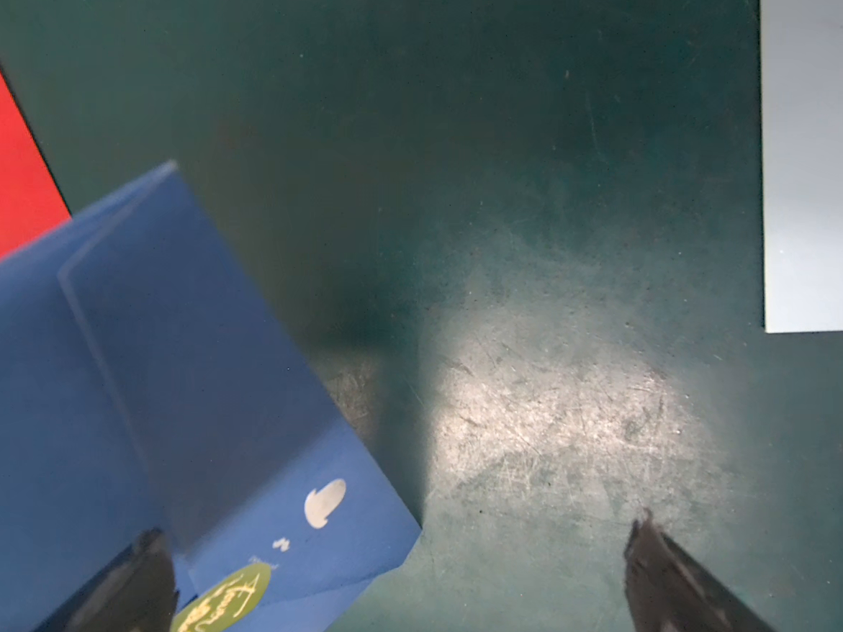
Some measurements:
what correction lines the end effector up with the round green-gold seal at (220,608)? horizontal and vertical 47 mm to the left / 43 mm down
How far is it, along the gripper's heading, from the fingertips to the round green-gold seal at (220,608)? 18 mm
